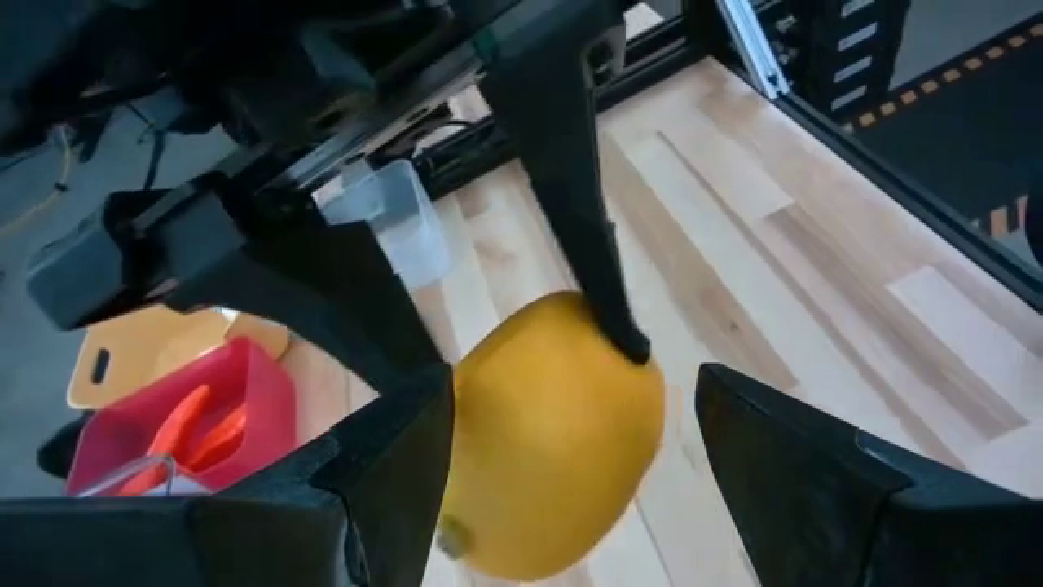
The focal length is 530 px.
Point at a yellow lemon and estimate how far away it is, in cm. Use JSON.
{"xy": [559, 405], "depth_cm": 10.9}
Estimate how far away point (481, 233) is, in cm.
54.1
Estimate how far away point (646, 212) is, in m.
0.48
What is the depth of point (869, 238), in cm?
38.7
